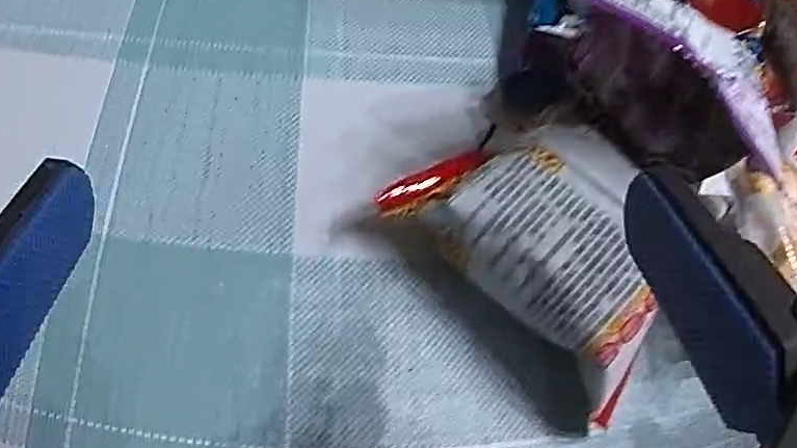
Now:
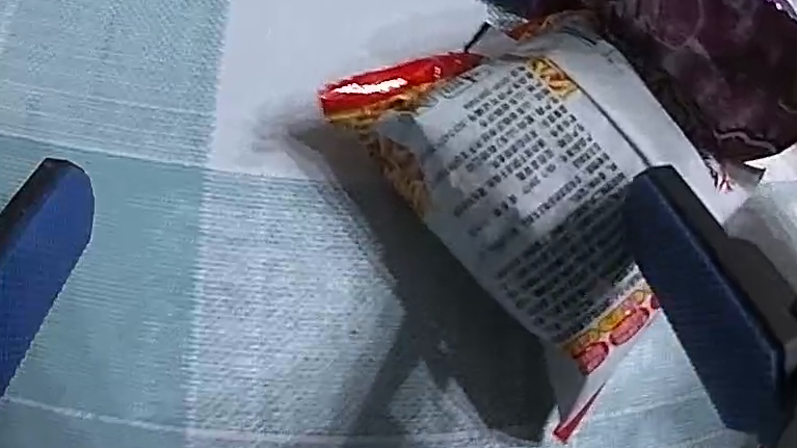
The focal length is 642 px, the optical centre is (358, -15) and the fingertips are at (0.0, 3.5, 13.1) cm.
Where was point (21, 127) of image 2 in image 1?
[142, 232]
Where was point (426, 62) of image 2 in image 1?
[453, 161]
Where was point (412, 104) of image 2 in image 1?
[446, 194]
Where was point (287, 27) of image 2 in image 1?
[348, 146]
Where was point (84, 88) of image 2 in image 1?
[190, 200]
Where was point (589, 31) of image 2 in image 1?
[571, 120]
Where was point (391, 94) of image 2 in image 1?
[430, 188]
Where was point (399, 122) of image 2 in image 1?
[438, 208]
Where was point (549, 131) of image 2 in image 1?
[549, 197]
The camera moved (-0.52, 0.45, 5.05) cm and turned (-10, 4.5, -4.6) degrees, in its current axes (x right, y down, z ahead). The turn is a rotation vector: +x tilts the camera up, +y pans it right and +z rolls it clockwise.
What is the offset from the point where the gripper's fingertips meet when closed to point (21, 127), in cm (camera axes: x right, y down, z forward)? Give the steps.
Same point in image 1: (142, 232)
Lens distortion: too large to triangulate
Estimated depth ≈ 14.2 cm
Right of the camera ≈ -8.4 cm
Down from the camera ≈ 3.6 cm
Offset = (right, down, depth) - fingertips = (-8.4, 3.6, 14.2) - (0.0, 3.5, 13.1) = (-8.4, 0.1, 1.1) cm
Would closing now pinch that exact spot? no
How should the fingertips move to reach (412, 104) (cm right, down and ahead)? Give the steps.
Same point in image 1: (446, 194)
Lens distortion: small
With the camera's turn undone = (446, 194) rotated by (10, -4.5, 4.6) degrees = (381, 79)
Disparity in x = 381 - 412 = -31 px
Pixels from centre = 381 - 358 = 23 px
Depth = (focal length · move right - pixels from centre · move ahead) / disparity = (642 · (-0.52) - 23 · 5.05) / (-31) = (-333.84 - 116.15) / (-31) = -449.99 / (-31) = 14.5 cm
Right of the camera = (x - centre x) · depth / focal length = (412 - 358) · 14.5 / 642 = 1.2 cm
Down from the camera = (y - centre y) · depth / focal length = (104 - (-15)) · 14.5 / 642 = 2.7 cm
Offset = (right, down, depth) - fingertips = (1.2, 2.7, 14.5) - (0.0, 3.5, 13.1) = (1.2, -0.8, 1.4) cm
Would closing now pinch that exact spot? no
